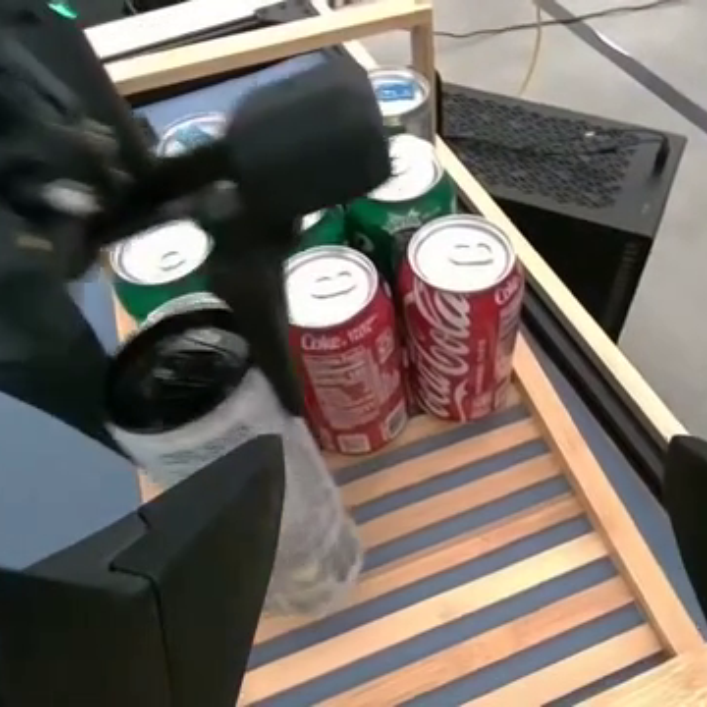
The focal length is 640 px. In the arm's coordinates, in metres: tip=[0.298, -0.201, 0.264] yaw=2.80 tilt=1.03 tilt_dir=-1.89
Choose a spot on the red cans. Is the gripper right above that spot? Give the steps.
Red cans: pixel (413, 328)
Spot straight below the gripper: below the image
Error right in the image ≈ -0.020 m
Error up in the image ≈ 0.169 m
Image right, in the arm's axes = (cos(yaw), sin(yaw)) = (cos(2.80), sin(2.80)) = (-0.942, 0.335)
Image up, in the arm's axes = (-sin(yaw), cos(yaw)) = (-0.335, -0.942)
Move = error right · image right + error up · image up = -0.020 · (-0.942, 0.335) + 0.169 · (-0.335, -0.942) = (-0.038, -0.166) m
Target = tip + move = (0.298, -0.201) + (-0.038, -0.166) = (0.260, -0.367) m
Length of the move = √((-0.038)² + (-0.166)²) = 0.170 m
Lined up (within 0.02 m)? 0.170 ≥ 0.02, so no
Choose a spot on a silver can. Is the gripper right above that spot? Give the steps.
Silver can: pixel (301, 515)
Spot straight below the gripper: below the image
Error right in the image ≈ -0.061 m
Error up in the image ≈ 0.053 m
Image right, in the arm's axes = (cos(yaw), sin(yaw)) = (cos(2.80), sin(2.80)) = (-0.942, 0.335)
Image up, in the arm's axes = (-sin(yaw), cos(yaw)) = (-0.335, -0.942)
Move = error right · image right + error up · image up = -0.061 · (-0.942, 0.335) + 0.053 · (-0.335, -0.942) = (0.040, -0.070) m
Target = tip + move = (0.298, -0.201) + (0.040, -0.070) = (0.338, -0.271) m
Length of the move = √(0.040² + (-0.070)²) = 0.081 m
Lined up (within 0.02 m)? 0.081 ≥ 0.02, so no
